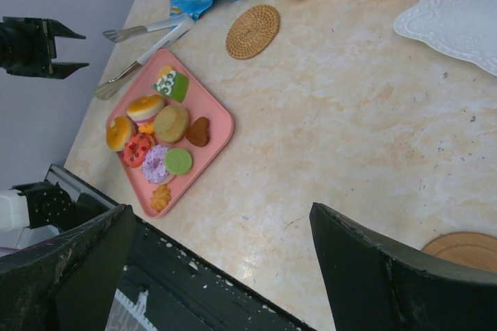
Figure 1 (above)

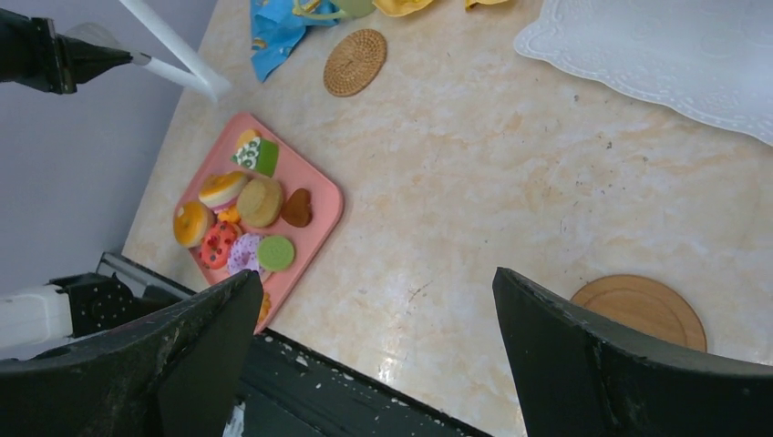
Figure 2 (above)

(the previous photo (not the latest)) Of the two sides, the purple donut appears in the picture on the left.
